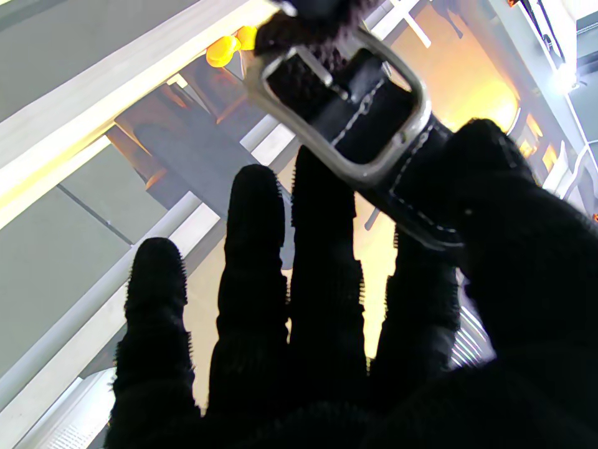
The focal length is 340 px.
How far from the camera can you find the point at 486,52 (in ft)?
2.61

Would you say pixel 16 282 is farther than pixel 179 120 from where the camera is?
No

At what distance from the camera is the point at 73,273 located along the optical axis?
318mm

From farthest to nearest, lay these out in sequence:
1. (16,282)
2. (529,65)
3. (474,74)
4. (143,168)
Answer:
(529,65), (474,74), (143,168), (16,282)

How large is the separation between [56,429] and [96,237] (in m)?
0.17

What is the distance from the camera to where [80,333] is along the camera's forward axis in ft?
1.03

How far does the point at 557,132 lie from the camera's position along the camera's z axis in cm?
93.3

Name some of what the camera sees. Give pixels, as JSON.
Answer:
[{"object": "metal buckle", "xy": [338, 115]}]

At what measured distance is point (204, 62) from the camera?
0.42 metres

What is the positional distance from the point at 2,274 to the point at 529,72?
1.15 m

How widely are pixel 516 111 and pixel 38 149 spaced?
0.95m

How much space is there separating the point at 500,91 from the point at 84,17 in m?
0.84

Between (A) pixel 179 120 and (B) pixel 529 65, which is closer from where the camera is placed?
(A) pixel 179 120

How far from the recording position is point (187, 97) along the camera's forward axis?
0.40m

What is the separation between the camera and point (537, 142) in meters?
0.86

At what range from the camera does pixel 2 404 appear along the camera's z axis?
0.28m

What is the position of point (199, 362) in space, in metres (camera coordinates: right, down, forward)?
(-0.105, 0.147, 0.363)

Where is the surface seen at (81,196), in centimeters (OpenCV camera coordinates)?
(-20.8, -2.7, 33.1)
